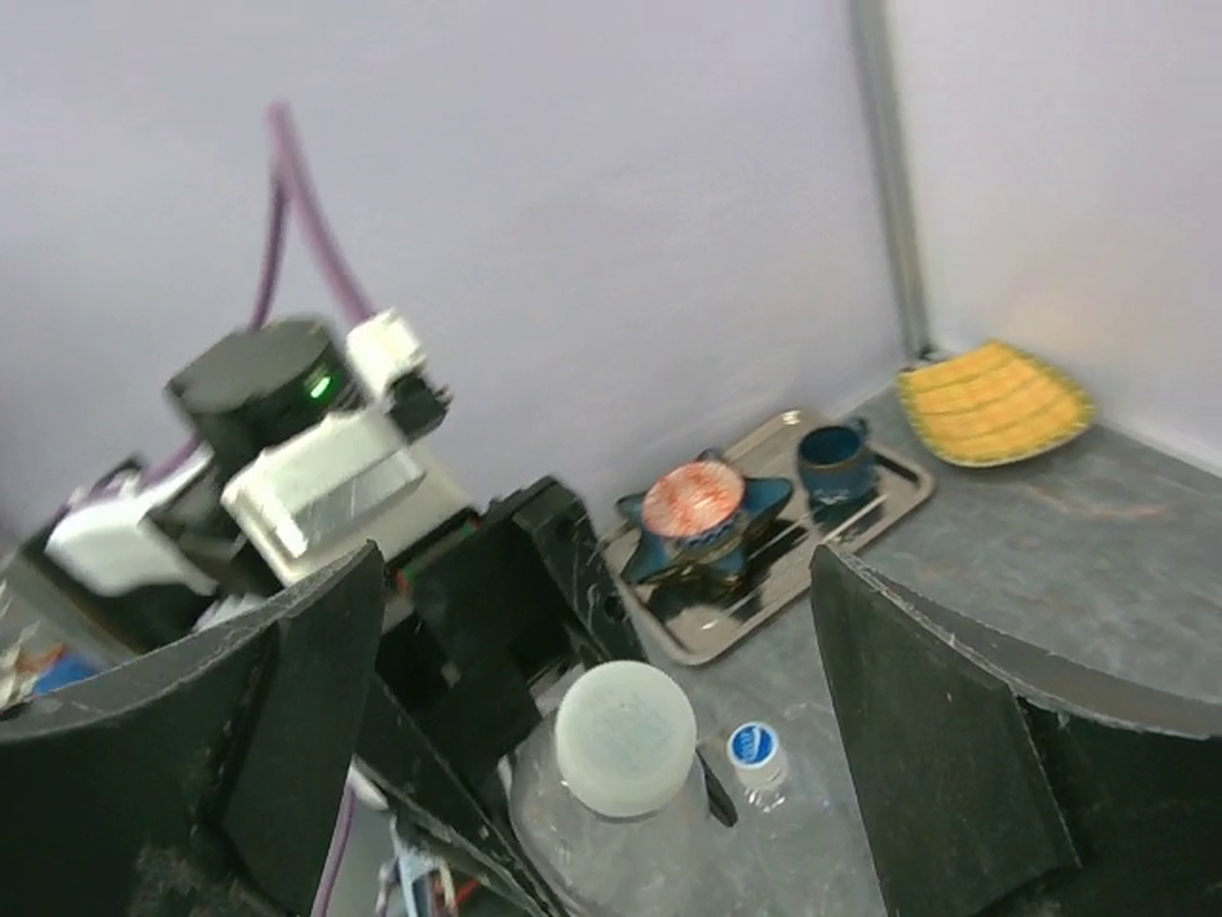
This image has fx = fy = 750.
If you read the image row by row starting at the bottom edge, which of the plain white cap at x=625, y=721 or the dark blue cup comes up first? -> the plain white cap
If the plain white cap at x=625, y=721 were shoved sideways into the dark blue cup, which side of the plain white cap at x=625, y=721 would take the hit, left or right, as the camera sees it? -> right
To set a sponge in the opposite half of the image from the dark blue cup, should the robot put it in the right or left half? -> left
Measuring distance in pixels from the image's bottom edge, which of the dark blue cup or the plain white cap at x=625, y=721 is closer? -> the plain white cap
Is the statement that the plain white cap at x=625, y=721 outsizes the dark blue cup in real life untrue? -> yes
